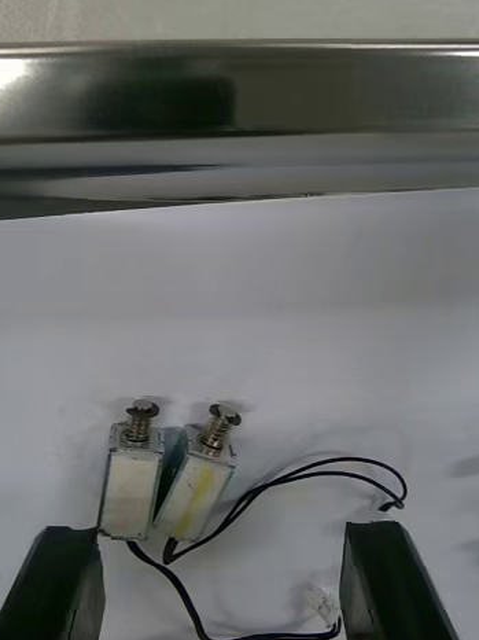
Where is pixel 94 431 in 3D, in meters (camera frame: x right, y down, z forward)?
(-0.030, 0.023, 0.113)

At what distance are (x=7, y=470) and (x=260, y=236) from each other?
0.234 feet

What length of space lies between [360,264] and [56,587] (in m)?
0.079

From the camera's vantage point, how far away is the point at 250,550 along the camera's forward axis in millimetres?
130

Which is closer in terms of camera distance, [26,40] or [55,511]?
[26,40]

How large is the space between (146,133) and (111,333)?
0.158 feet

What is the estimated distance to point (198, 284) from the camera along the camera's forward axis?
0.347 feet

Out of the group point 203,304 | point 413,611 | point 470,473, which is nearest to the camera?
point 413,611

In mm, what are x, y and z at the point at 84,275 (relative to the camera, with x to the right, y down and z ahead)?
(-29, -9, 101)

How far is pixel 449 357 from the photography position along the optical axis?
120mm

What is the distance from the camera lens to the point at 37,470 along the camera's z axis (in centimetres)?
11.4

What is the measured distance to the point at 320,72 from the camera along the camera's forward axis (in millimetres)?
68

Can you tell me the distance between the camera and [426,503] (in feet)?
0.438

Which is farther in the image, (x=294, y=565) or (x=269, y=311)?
(x=294, y=565)

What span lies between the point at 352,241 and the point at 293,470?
5.3 centimetres

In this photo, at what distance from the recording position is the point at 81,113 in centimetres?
6.6

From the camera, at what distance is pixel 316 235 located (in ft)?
0.347
